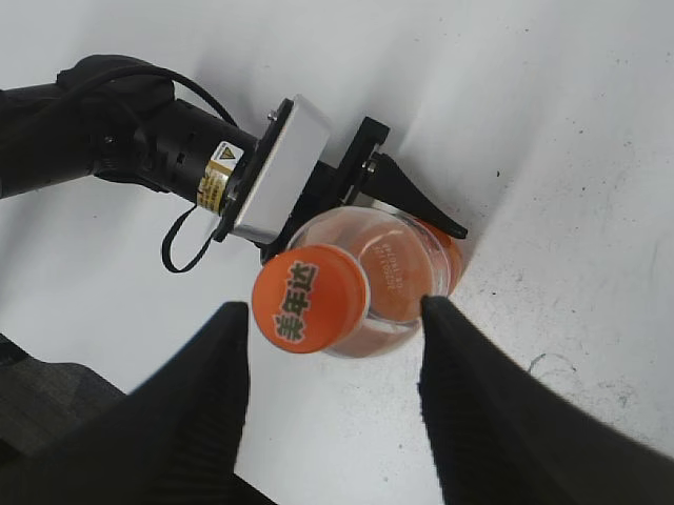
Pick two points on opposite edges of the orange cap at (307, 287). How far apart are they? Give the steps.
Real span ≈ 2.7 cm
Endpoints: (296, 249), (325, 347)
Apparent span = √((325 - 296)² + (347 - 249)²) = 102 px
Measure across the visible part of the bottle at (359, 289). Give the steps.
Real span ≈ 5.5 cm
Endpoints: (297, 231), (410, 337)
Apparent span = √((410 - 297)² + (337 - 231)²) = 155 px
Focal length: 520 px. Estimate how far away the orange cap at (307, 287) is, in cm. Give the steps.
Depth = focal length × real span / apparent span = 520 × 2.7 / 102 = 13.8 cm
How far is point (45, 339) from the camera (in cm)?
47.6
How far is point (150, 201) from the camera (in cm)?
43.7
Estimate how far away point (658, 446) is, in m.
0.324
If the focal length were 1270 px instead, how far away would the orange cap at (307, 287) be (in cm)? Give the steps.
Depth = focal length × real span / apparent span = 1270 × 2.7 / 102 = 33.6 cm
